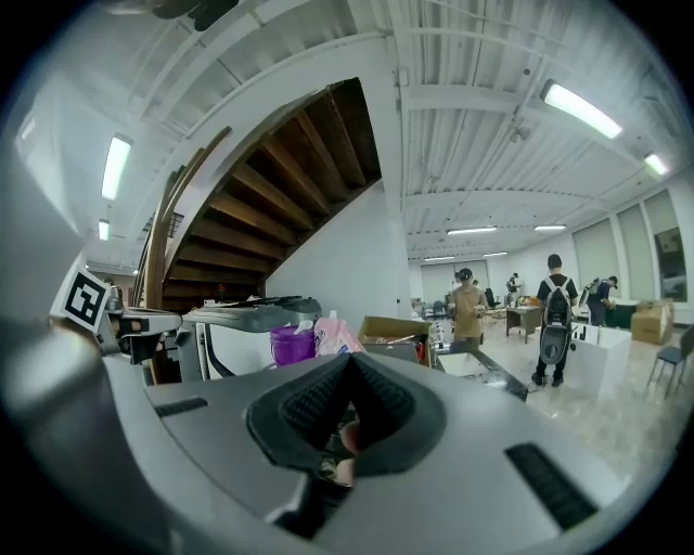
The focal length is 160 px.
Prompt: Of the two, the purple plastic tub located at [292, 345] and point [412, 136], which one is farther back?
Response: point [412, 136]

Prompt: Please determine whether the pink soft pouch located at [338, 336] is closer to the camera than the wooden staircase located at [275, 206]. Reply YES or NO.
Response: YES.

Prompt: The open brown cardboard box located at [396, 330] nearer to the lens than point [346, 169]? Reply YES or NO.
Response: YES.

Prompt: Checking: how far is point [360, 298] from my camera right now, in m?
Response: 1.88

Prompt: Quick sanity check: point [388, 223] more than 0.9 metres out from the camera? Reply YES or NO.
Response: YES.

Prompt: Give the depth of point [215, 282] relative to the camera. Answer in m.
Response: 1.48

Prompt: What distance separates point [432, 237] from the camera, in m?
Response: 3.70

